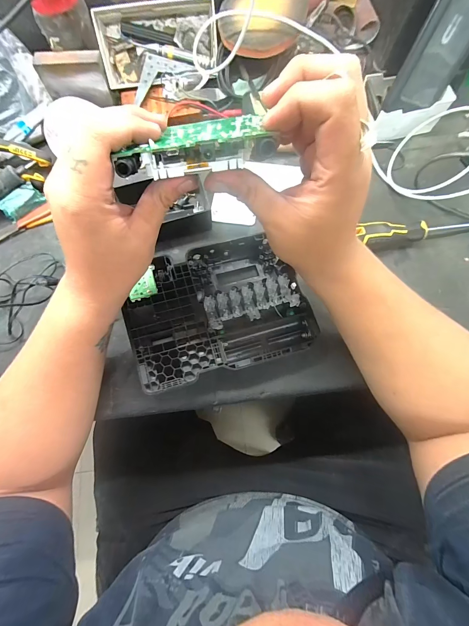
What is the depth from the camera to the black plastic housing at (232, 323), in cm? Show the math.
Edge pixels: (128, 336), (300, 286)
True size across the line of sight: about 22.0 cm
Apparent size = sqrt((300 - 128)^2 + (336 - 286)^2) = 179 px
Focal length: about 270 px
Depth = focal length * true size / apparent size = 270 * 22.0 / 179 = 33.2 cm
